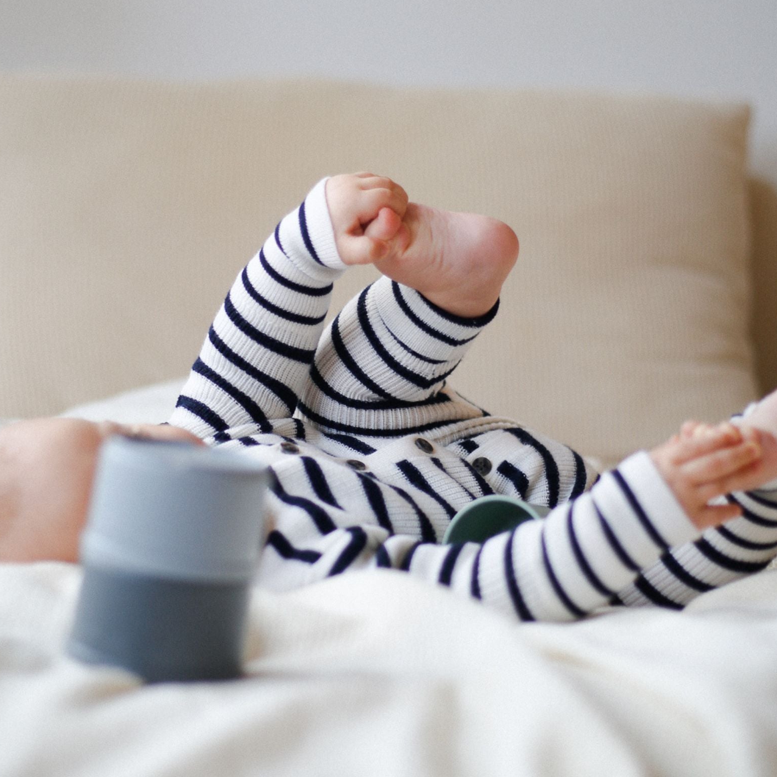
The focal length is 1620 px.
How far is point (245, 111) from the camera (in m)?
1.569
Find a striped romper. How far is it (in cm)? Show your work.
Pixel: (433, 454)
Endpoints: (206, 341), (722, 583)
Size in the image = sqrt((722 - 206)^2 + (583 - 341)^2) = 570 px
Actual size: about 34.5 cm
Distance = focal length * actual size / size in the image = 1620 * 34.5 / 570 = 98.1 cm
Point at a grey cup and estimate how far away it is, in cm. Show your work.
Pixel: (169, 560)
Endpoints: (153, 681), (186, 444)
Size in the image = sqrt((186 - 153)^2 + (681 - 444)^2) = 239 px
Actual size: about 10.2 cm
Distance = focal length * actual size / size in the image = 1620 * 10.2 / 239 = 69.1 cm
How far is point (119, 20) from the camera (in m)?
1.778
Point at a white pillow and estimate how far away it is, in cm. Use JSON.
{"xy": [214, 166], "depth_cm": 153.9}
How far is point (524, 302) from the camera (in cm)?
147.7
